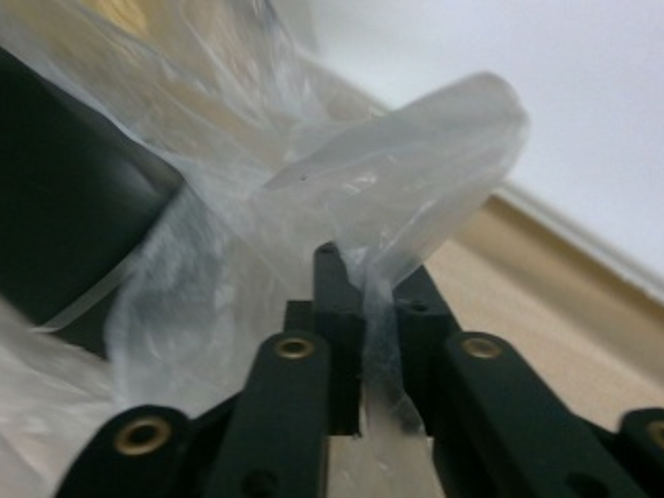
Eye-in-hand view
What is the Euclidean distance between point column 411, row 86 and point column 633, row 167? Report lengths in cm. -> approximately 9.2 cm
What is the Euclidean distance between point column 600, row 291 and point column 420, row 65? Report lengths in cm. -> approximately 11.7 cm
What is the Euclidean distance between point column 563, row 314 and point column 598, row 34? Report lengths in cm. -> approximately 14.0 cm
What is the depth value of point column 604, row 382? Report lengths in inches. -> approximately 5.4 in
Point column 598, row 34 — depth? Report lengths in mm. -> approximately 206 mm
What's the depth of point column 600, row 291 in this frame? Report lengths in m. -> approximately 0.151 m
